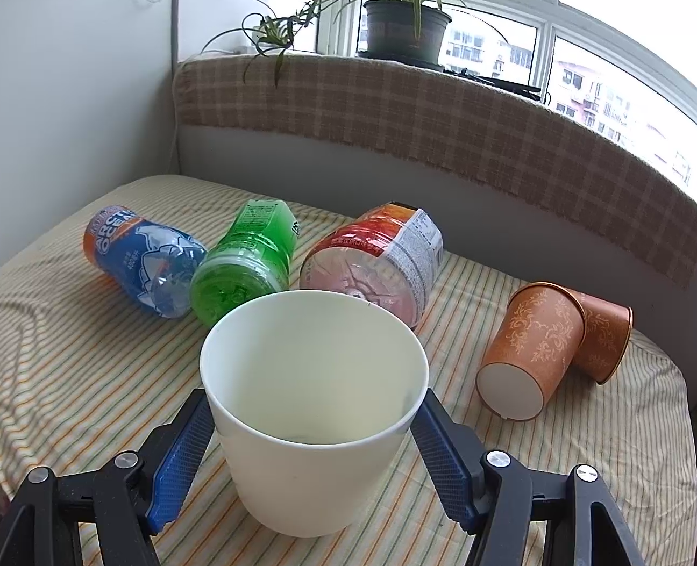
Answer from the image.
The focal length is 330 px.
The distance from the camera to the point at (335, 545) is 12.4 cm.
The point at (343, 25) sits 89.7 cm from the camera.
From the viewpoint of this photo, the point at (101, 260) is 21.5 cm away.
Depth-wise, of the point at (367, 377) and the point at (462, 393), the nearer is the point at (367, 377).
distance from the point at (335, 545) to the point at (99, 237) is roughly 27.8 cm
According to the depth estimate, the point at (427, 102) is 37.1 cm from the camera.
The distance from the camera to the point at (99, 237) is 21.6 cm.
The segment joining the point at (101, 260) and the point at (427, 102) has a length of 40.0 cm.
